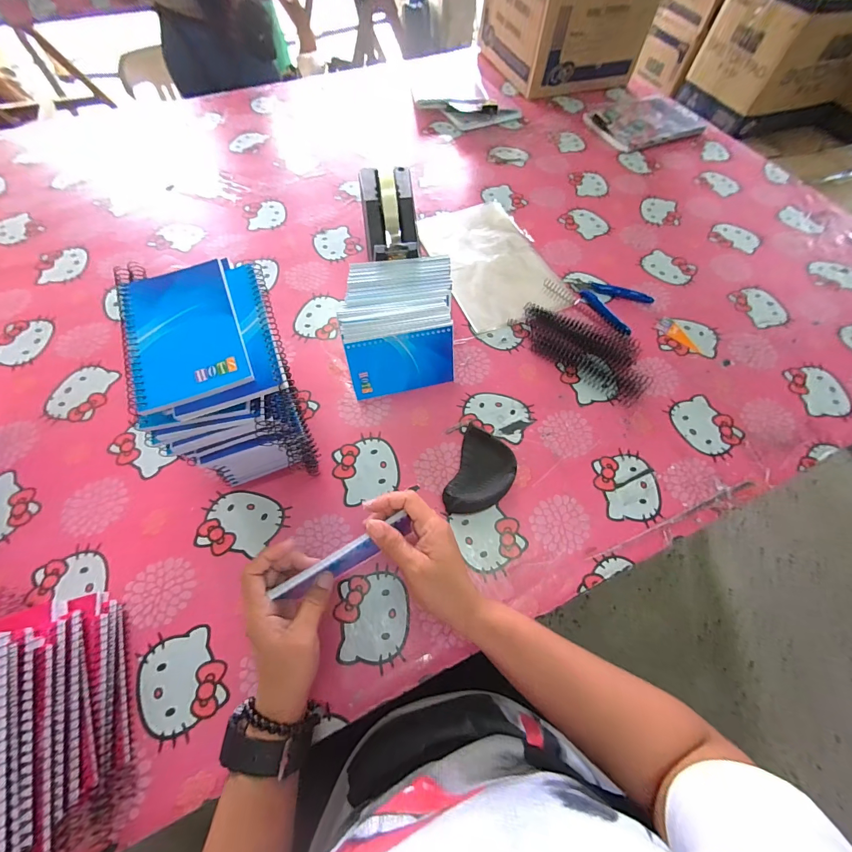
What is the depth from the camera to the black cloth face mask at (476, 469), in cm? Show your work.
Edge pixels: (481, 428), (451, 515)
Actual size parallel to the image plane ≈ 10.6 cm
Apparent size = √((481 - 451)² + (515 - 428)²) = 92 px
Focal length ≈ 360 px
Depth = focal length · actual size / apparent size = 360 · 10.6 / 92 = 41.5 cm
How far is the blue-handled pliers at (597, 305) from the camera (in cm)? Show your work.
Edge pixels: (569, 285), (630, 329)
Actual size parallel to the image plane ≈ 11.5 cm
Apparent size = √((630 - 569)² + (329 - 285)²) = 75 px
Depth = focal length · actual size / apparent size = 360 · 11.5 / 75 = 55.2 cm
